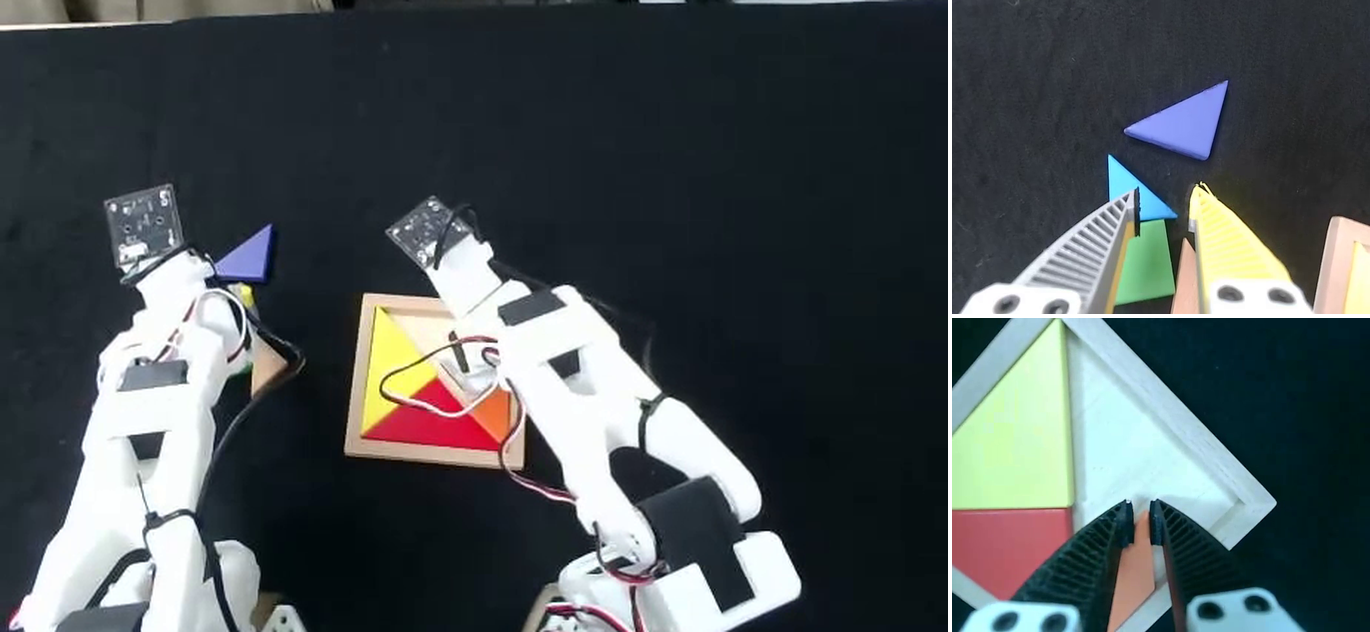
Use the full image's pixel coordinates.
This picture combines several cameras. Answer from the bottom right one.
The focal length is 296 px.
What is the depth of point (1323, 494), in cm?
13.8
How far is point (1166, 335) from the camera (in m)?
0.119
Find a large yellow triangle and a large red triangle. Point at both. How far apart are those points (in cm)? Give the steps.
Large yellow triangle: at (1010, 443), depth ≈ 12.2 cm
Large red triangle: at (1004, 547), depth ≈ 13.2 cm
Gap across the image ≈ 4.6 cm
Depth gap = 13.2 − 12.2 = 1.0 cm
Total distance = √(gap across the image² + depth gap²) = √(4.6² + 1.0²) = 4.7 cm
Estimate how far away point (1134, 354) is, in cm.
12.0
